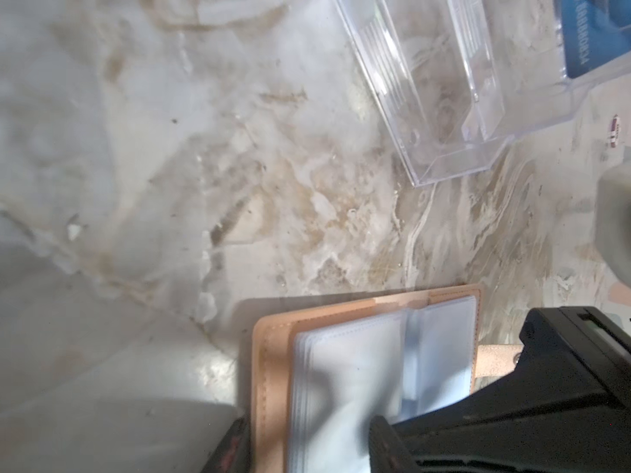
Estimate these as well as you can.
> Left of the end effector or right of it, where's the blue VIP credit card?
right
> How far ahead of the fingertips is the blue VIP credit card, measured along the gripper's pointing direction? [centimeters]
7 centimetres
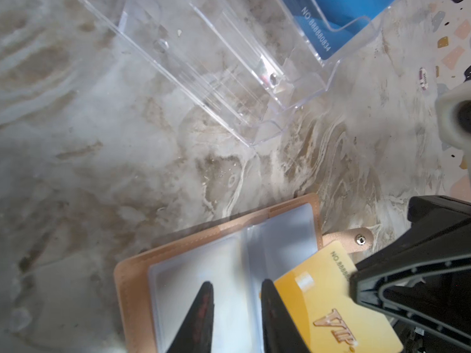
> Left of the end effector or right of it, where's the gold VIP card?
right
